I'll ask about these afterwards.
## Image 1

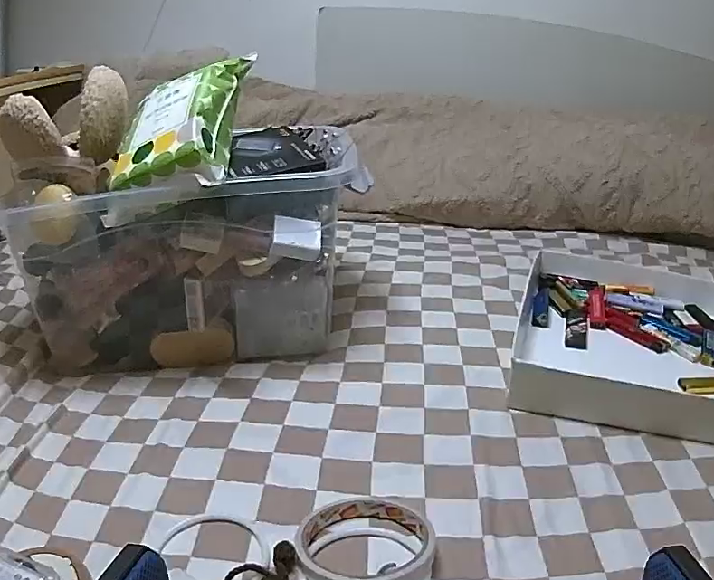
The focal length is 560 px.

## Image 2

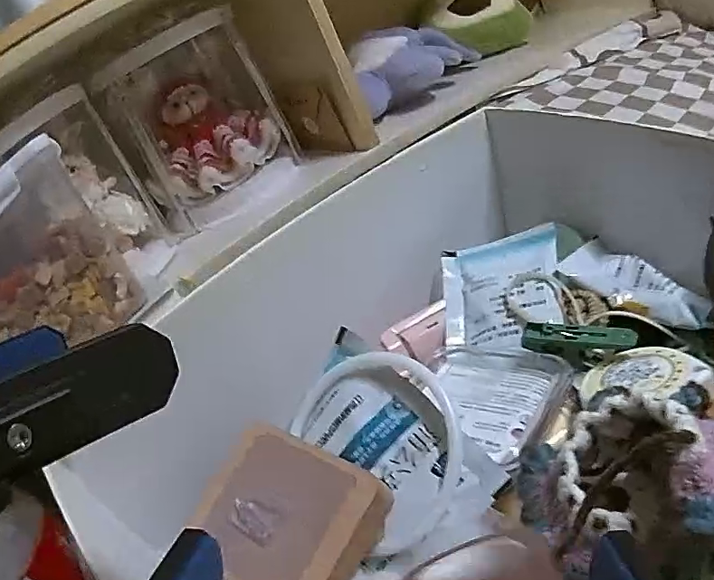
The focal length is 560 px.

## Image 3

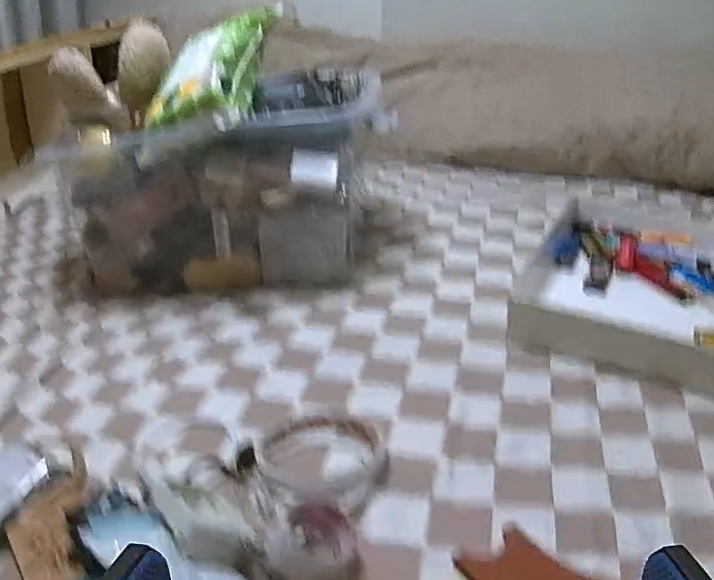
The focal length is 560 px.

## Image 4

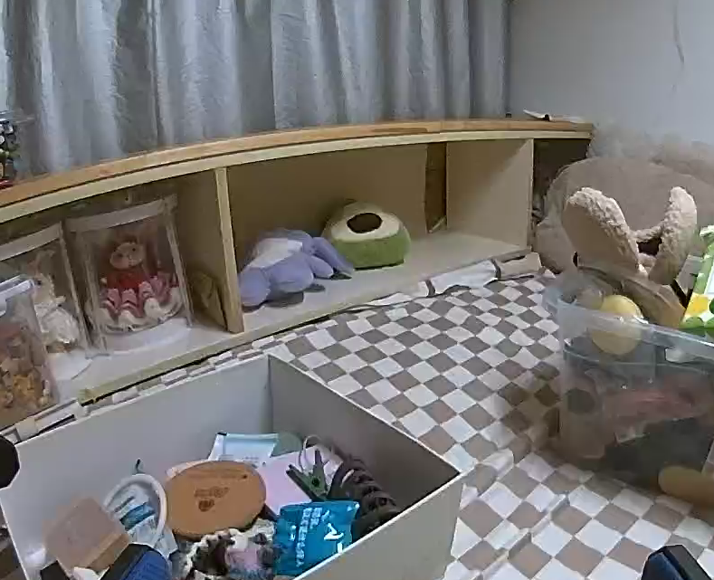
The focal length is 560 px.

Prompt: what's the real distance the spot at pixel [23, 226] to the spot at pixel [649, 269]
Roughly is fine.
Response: Approximately 0.77 metres

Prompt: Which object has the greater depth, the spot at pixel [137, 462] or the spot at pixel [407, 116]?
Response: The spot at pixel [407, 116]

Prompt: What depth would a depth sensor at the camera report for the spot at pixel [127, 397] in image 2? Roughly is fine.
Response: Approximately 0.10 metres

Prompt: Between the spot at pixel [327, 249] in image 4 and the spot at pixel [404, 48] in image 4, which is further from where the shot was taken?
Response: The spot at pixel [404, 48] in image 4

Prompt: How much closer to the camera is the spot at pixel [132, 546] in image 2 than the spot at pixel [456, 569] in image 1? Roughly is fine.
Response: 0.12 metres

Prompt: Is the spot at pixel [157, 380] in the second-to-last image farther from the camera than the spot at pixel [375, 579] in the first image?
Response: Yes

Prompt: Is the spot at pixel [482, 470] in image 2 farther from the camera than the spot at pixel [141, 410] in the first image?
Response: No

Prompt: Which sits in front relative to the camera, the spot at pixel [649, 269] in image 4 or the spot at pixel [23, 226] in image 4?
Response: The spot at pixel [649, 269] in image 4

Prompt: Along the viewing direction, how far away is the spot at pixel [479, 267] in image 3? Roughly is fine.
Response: Approximately 0.62 metres

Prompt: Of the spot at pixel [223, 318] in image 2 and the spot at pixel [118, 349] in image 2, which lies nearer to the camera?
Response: The spot at pixel [118, 349] in image 2

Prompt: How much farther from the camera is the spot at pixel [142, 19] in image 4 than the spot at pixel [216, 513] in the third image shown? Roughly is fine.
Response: 0.59 metres

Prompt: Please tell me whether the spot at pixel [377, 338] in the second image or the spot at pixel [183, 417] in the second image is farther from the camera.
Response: The spot at pixel [377, 338] in the second image

